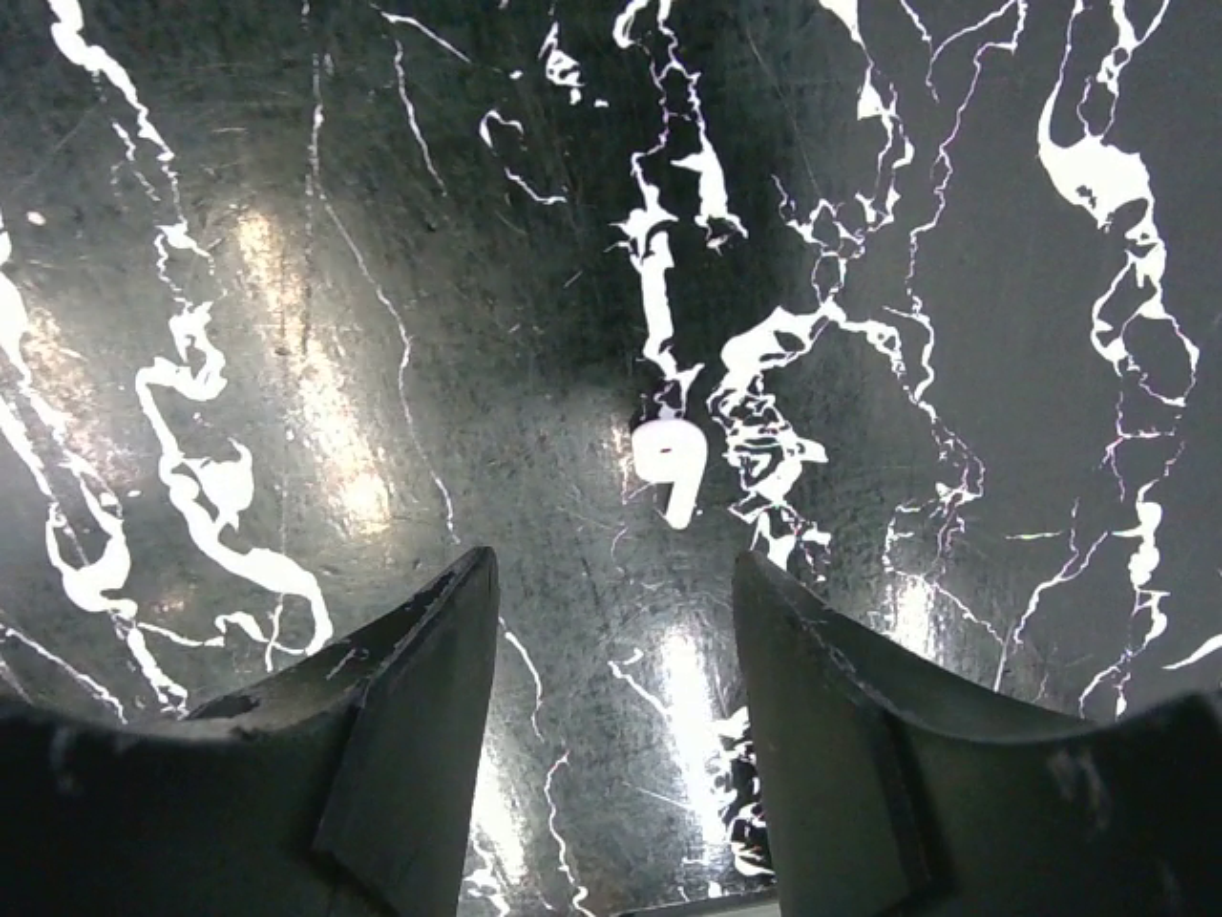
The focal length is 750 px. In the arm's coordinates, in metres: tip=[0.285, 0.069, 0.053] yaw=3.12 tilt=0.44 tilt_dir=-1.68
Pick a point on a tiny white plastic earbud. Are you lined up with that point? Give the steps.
Tiny white plastic earbud: pixel (669, 447)
Where the gripper would land: (604, 468)
Error right in the picture ≈ 0.016 m
Error up in the picture ≈ 0.006 m
Picture right, in the arm's axes = (cos(yaw), sin(yaw)) = (cos(3.12), sin(3.12)) = (-1.000, 0.022)
Picture up, in the arm's axes = (-sin(yaw), cos(yaw)) = (-0.022, -1.000)
Move = error right * picture right + error up * picture up = 0.016 * (-1.000, 0.022) + 0.006 * (-0.022, -1.000) = (-0.016, -0.006) m
Target = tip + move = (0.285, 0.069) + (-0.016, -0.006) = (0.269, 0.063) m
Distance to move = sqrt((-0.016)^2 + (-0.006)^2) = 0.017 m
Lined up (within 0.02 m)? 0.017 < 0.02, so yes
